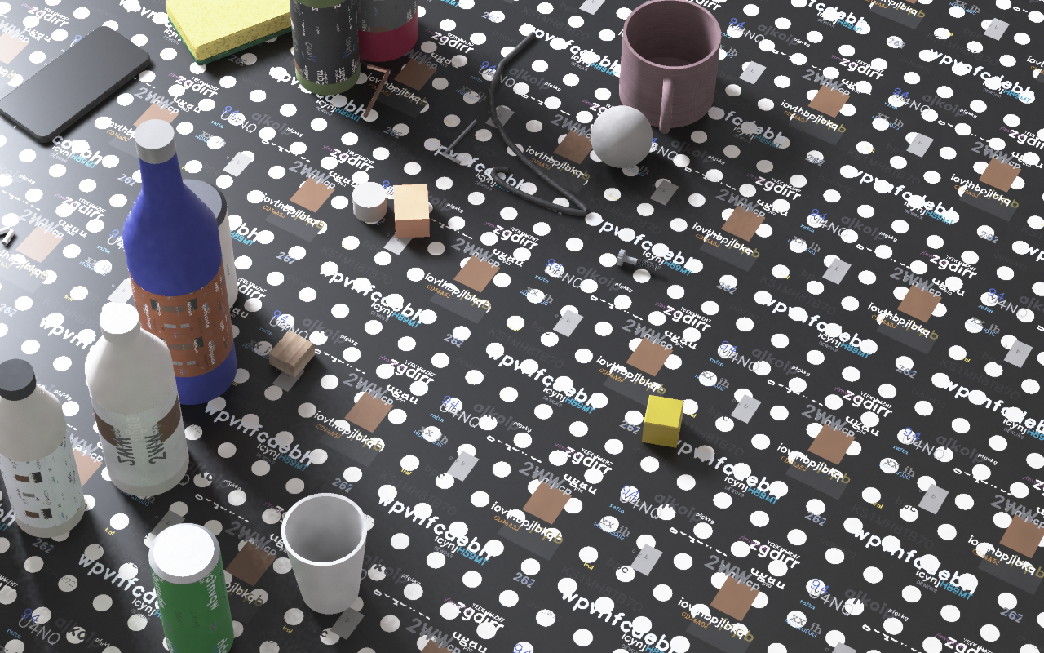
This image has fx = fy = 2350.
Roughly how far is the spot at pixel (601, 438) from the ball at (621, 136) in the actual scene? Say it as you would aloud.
thirty centimetres
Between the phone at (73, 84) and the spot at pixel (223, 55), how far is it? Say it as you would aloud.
fourteen centimetres
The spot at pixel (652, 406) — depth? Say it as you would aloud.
one hundred ninety-six centimetres
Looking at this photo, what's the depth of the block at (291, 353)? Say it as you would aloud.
two hundred centimetres
